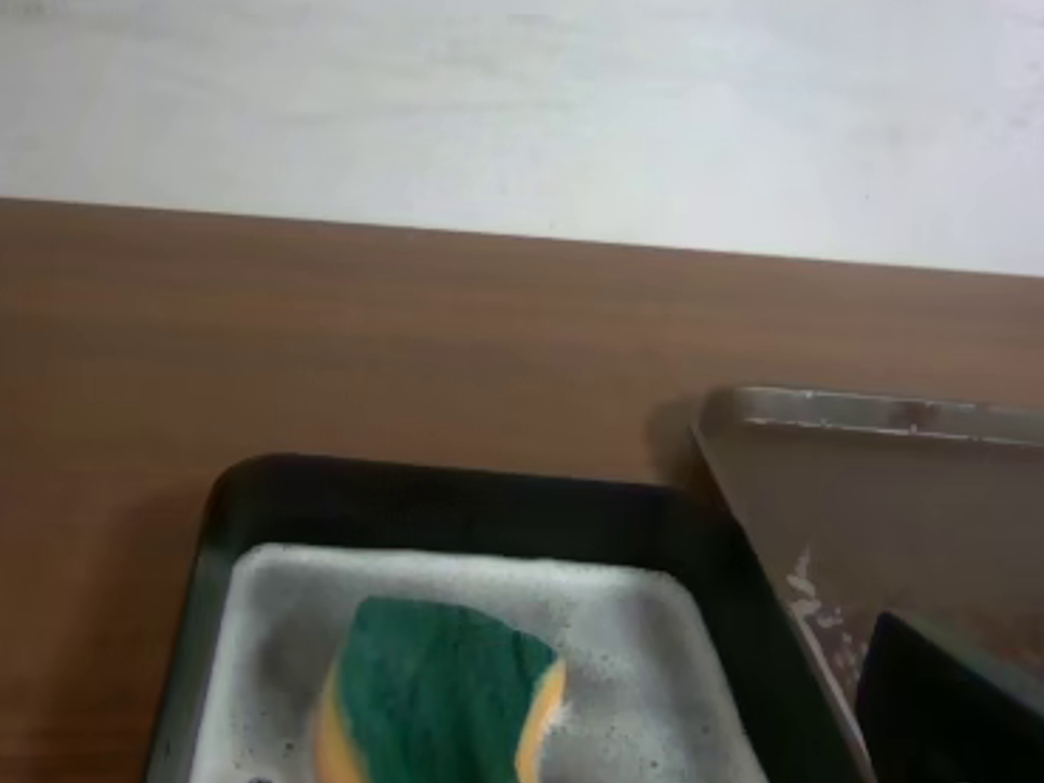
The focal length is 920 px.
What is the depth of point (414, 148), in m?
0.606
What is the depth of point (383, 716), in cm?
25.2
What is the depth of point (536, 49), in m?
0.581
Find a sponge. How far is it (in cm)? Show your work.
Location: (442, 696)
Opposite edges: (318, 723), (544, 723)
Span in pixels = 544 - 318 = 226 px
Physical span ≈ 6.4 cm
Distance = focal length × physical span / span in pixels = 920 × 6.4 / 226 = 26.1 cm
